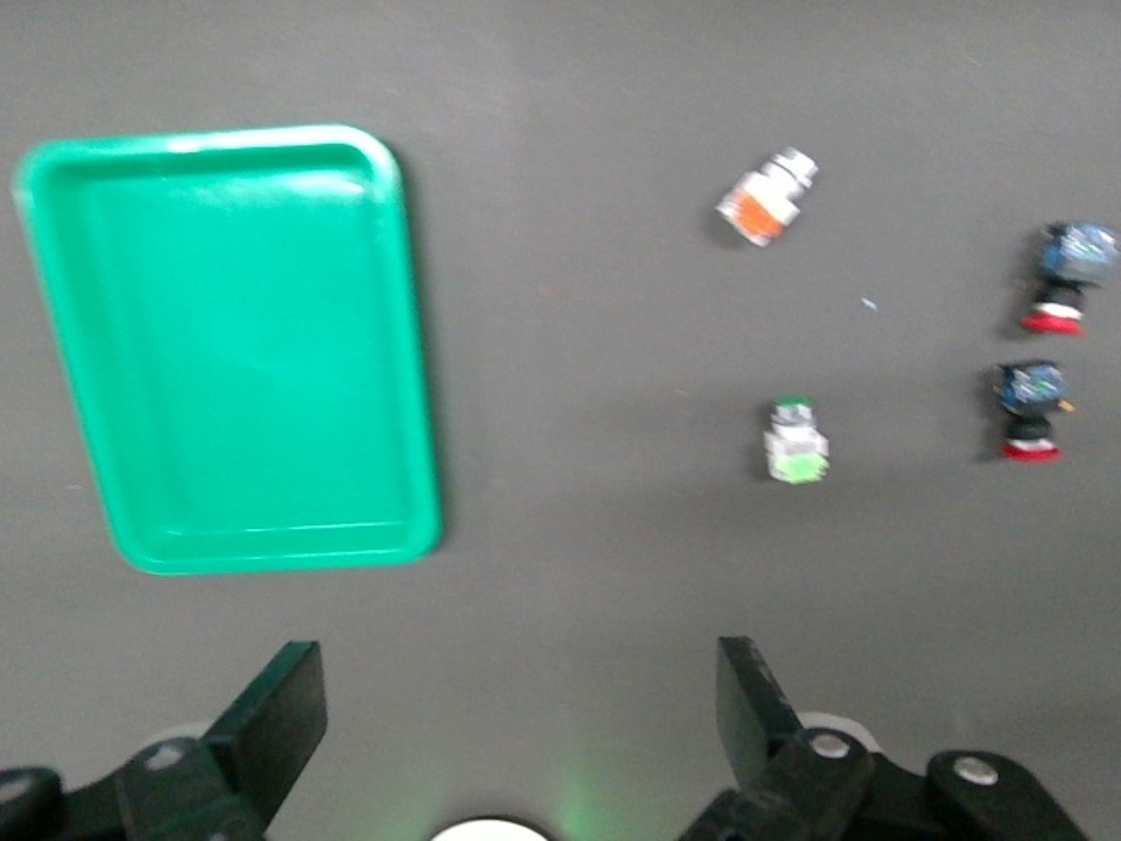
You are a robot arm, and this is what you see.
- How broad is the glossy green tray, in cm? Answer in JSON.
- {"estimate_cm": 27.1}
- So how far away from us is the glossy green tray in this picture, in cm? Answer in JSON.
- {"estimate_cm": 51.3}
